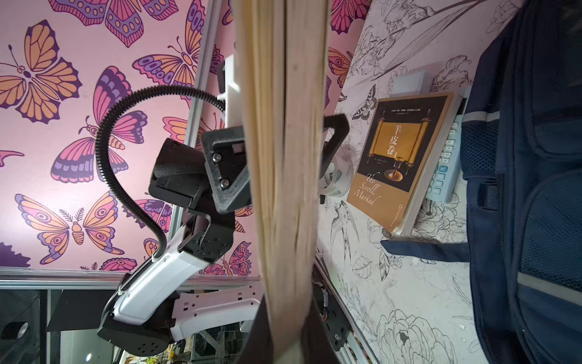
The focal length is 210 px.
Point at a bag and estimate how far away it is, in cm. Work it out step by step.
Pixel: (522, 119)
Endpoints: (482, 55), (482, 346)
Size in pixels = 346 − 55 = 291 px
True size ≈ 31.9 cm
Depth = focal length × true size ÷ size in pixels = 210 × 31.9 ÷ 291 = 23.0 cm
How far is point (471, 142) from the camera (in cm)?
25.8
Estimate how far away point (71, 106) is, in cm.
50.4
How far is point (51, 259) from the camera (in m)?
0.59
